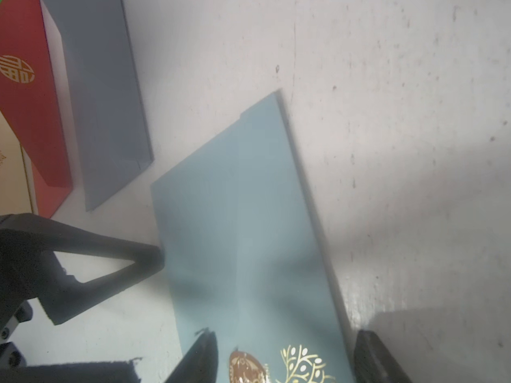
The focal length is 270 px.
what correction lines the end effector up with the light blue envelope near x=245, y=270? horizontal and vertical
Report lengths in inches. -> Approximately 0.5 inches to the left and 0.0 inches up.
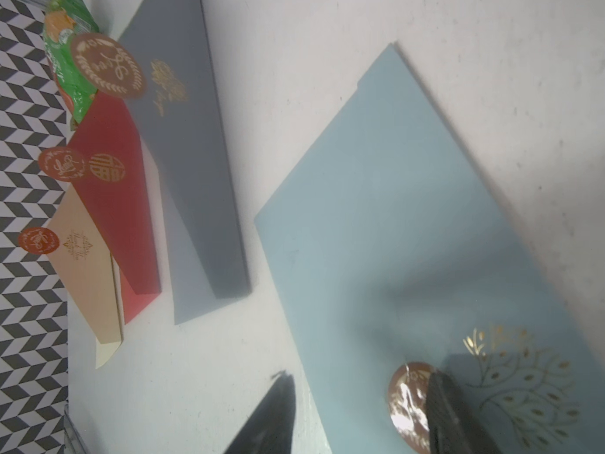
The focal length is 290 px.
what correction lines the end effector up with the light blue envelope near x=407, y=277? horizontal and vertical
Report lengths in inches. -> Approximately 0.8 inches to the right and 1.0 inches up.
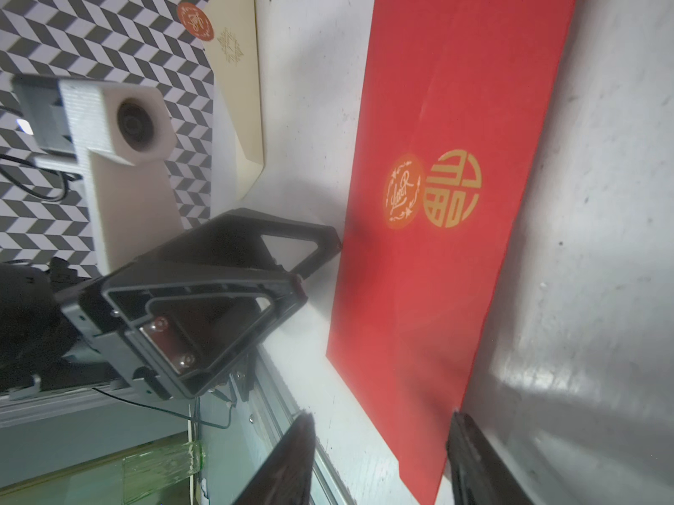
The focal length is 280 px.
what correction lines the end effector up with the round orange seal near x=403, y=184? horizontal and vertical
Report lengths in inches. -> Approximately 0.6 inches to the right and 2.4 inches up.
